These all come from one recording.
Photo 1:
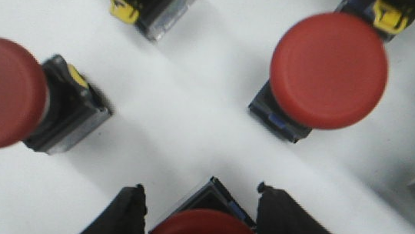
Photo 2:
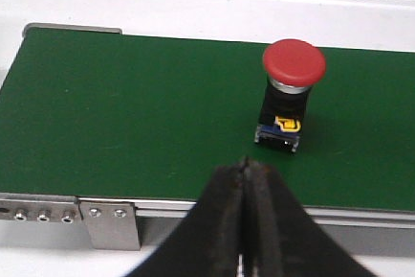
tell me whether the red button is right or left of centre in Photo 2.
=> Right.
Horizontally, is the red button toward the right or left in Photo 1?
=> Right.
